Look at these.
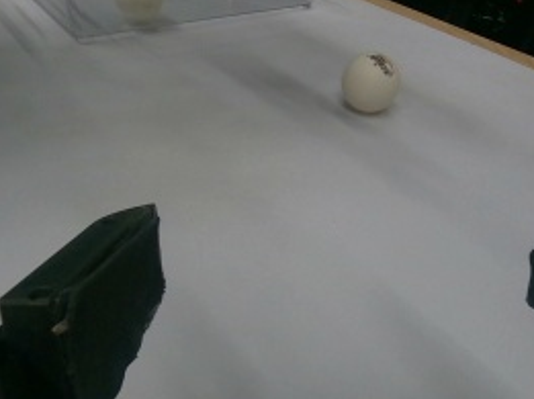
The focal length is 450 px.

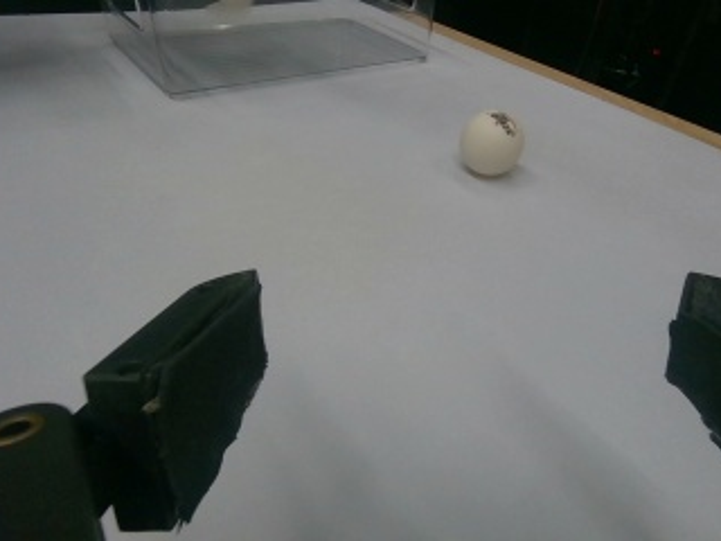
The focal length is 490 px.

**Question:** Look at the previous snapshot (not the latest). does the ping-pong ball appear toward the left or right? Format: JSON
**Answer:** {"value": "right"}

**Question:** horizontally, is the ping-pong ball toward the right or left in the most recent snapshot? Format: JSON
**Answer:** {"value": "right"}

